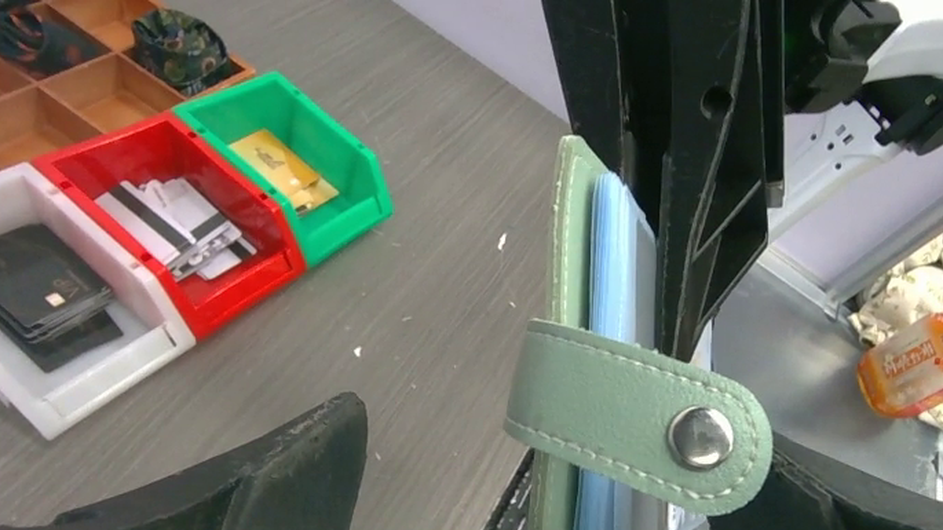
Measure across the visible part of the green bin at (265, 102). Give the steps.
True size ≈ 18.7 cm
Edges: (234, 87), (362, 233)
Size in the image = √((362 − 234)² + (233 − 87)²) = 194 px
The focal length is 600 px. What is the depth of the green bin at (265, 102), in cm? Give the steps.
Depth = focal length × true size ÷ size in the image = 600 × 18.7 ÷ 194 = 57.8 cm
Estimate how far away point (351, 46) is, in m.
0.794
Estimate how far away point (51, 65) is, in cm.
53.9
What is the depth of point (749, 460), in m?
0.089
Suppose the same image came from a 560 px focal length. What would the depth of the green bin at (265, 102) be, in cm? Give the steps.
Depth = focal length × true size ÷ size in the image = 560 × 18.7 ÷ 194 = 54.0 cm
